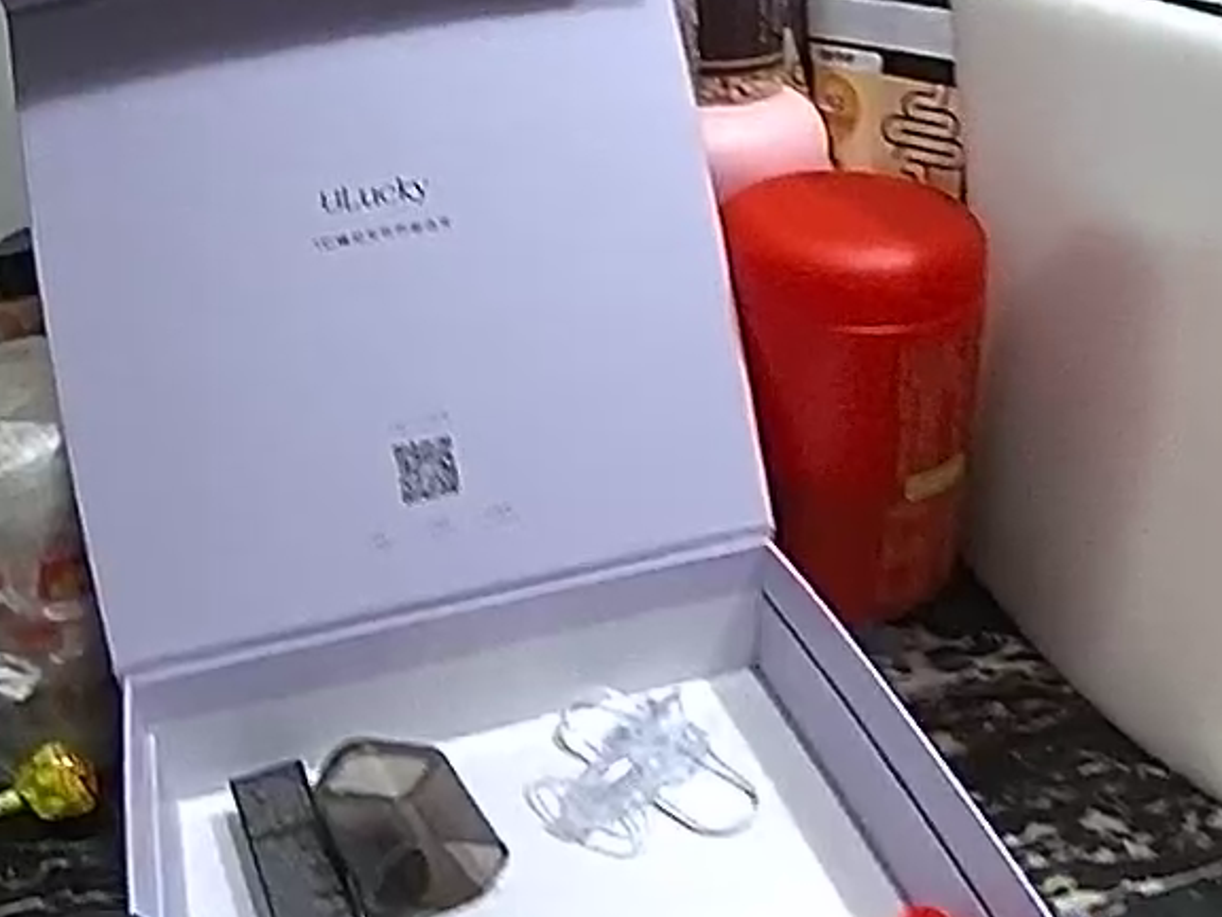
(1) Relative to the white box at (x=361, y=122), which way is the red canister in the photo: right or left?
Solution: Right
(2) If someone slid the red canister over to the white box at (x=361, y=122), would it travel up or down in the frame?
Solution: Up
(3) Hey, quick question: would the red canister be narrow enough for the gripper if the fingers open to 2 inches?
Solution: No
